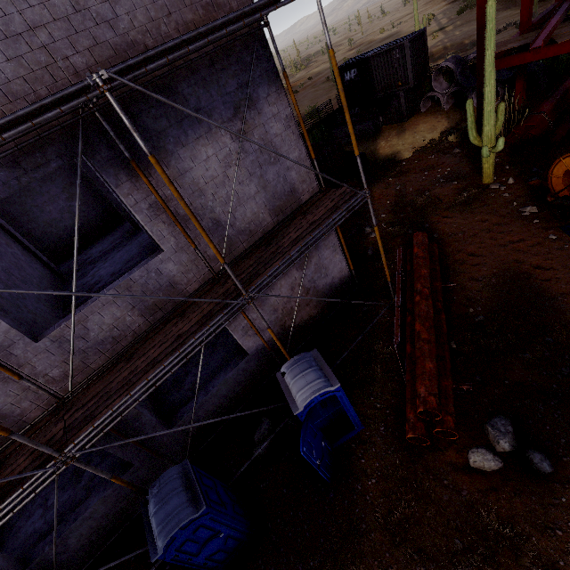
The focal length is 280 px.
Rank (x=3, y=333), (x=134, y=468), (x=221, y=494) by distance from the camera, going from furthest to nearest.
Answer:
1. (x=134, y=468)
2. (x=221, y=494)
3. (x=3, y=333)

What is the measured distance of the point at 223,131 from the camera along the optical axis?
6309 millimetres

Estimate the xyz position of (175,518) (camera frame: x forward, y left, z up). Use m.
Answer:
(5.15, 1.97, -4.23)

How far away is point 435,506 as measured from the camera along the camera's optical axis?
18.6 feet

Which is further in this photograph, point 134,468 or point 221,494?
point 134,468

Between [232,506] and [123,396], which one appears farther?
[232,506]

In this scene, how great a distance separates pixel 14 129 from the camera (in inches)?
128

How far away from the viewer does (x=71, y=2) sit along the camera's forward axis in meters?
4.42

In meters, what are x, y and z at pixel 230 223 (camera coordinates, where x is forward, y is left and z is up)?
(7.04, 1.35, 1.53)

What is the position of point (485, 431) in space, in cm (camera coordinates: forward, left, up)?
(620, -437, -318)

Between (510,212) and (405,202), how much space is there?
4310 mm

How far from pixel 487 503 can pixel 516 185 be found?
11.7m

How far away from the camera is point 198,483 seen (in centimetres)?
581

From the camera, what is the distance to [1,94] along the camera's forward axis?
427 centimetres

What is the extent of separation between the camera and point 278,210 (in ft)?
25.5

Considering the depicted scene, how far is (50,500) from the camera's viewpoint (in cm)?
892

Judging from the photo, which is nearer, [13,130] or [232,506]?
[13,130]

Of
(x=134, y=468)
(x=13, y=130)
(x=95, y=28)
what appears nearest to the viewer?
(x=13, y=130)

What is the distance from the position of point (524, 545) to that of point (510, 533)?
255 millimetres

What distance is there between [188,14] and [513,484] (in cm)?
1082

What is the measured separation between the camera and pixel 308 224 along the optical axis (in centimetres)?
698

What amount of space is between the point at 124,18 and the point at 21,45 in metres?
1.64

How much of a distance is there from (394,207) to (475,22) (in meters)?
66.1
